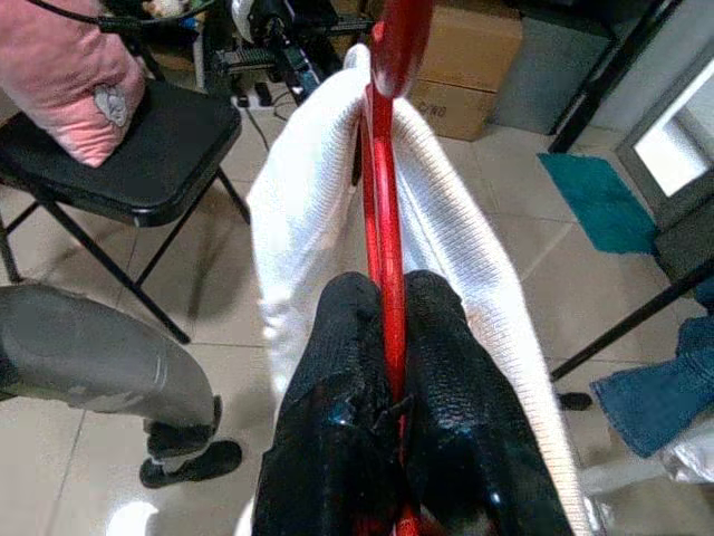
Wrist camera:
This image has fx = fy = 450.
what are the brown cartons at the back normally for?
Storing or shipping goods.
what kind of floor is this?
It's a light-coloured tiled floor indoors.
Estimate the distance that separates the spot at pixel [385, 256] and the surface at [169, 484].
95.3 cm
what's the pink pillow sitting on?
The pink pillow is on a black folding chair.
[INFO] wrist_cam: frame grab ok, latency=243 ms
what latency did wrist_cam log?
The wrist_cam latency was 243 ms.
